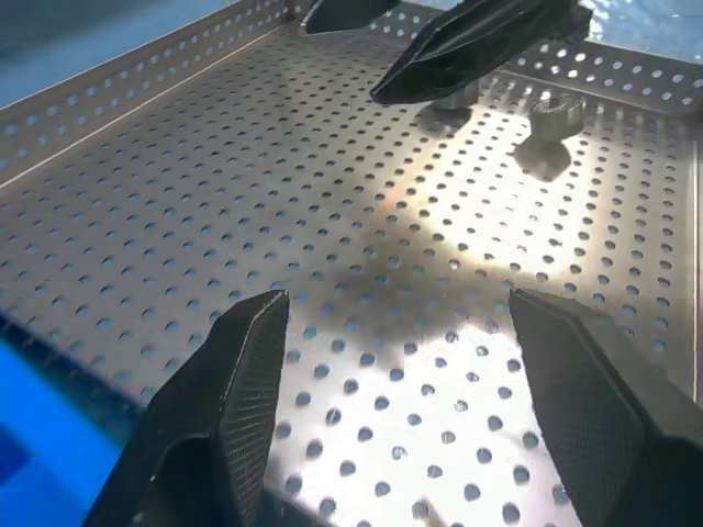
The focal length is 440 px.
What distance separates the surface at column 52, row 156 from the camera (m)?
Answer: 0.298 metres
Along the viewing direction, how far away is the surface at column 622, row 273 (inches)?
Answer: 9.2 inches
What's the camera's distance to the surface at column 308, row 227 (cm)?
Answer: 25.2 centimetres
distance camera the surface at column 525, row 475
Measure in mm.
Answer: 166 millimetres
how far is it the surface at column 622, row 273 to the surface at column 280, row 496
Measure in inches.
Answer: 8.1 inches
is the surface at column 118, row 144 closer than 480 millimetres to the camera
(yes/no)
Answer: yes
